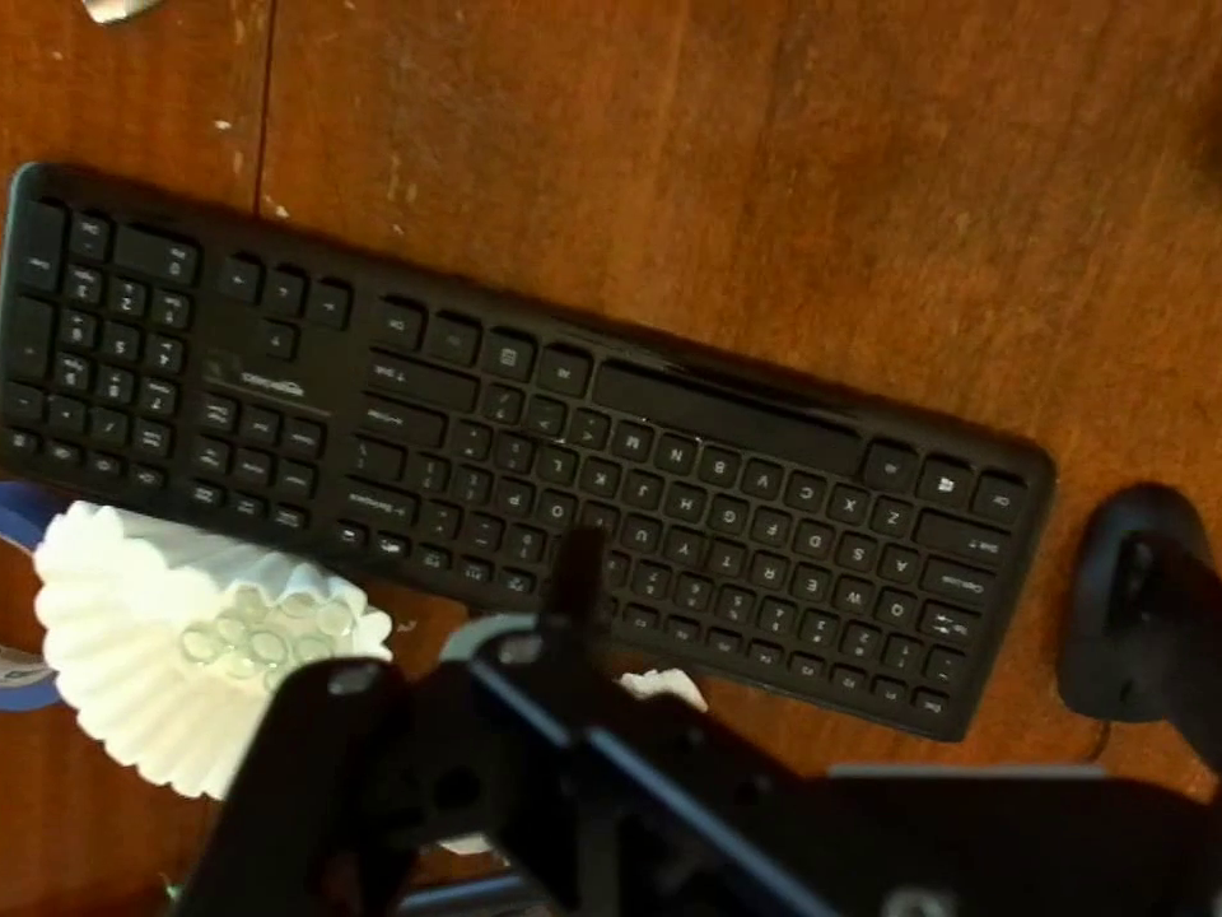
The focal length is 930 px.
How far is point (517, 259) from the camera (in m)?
0.390
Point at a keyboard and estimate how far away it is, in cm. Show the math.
Position in the image: (280, 390)
Endpoints: (457, 599), (542, 305)
Apparent size = √((542 − 457)² + (599 − 305)²) = 306 px
True size ≈ 13.5 cm
Depth = focal length × true size / apparent size = 930 × 13.5 / 306 = 41.0 cm
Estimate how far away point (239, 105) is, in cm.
38.0
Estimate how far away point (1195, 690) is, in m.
0.134
